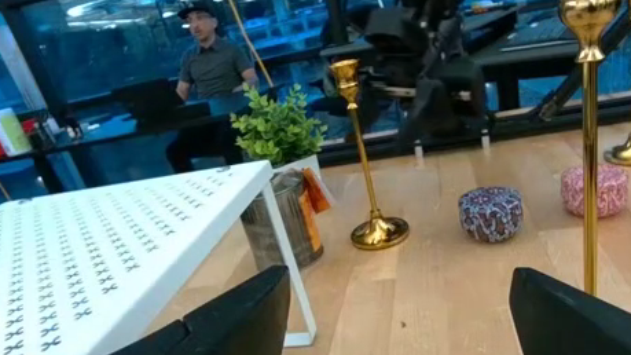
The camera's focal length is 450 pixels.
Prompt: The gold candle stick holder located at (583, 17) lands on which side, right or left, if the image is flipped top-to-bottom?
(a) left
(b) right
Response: b

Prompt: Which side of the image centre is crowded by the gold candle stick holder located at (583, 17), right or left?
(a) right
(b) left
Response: a

